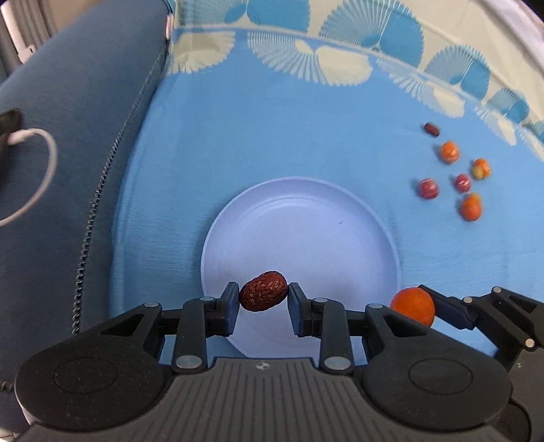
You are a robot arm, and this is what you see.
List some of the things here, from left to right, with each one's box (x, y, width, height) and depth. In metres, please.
1. light blue plate: [201, 177, 200, 183], 0.268 m
2. red grape: [419, 178, 20, 21], 0.303 m
3. red grape: [455, 174, 16, 19], 0.320 m

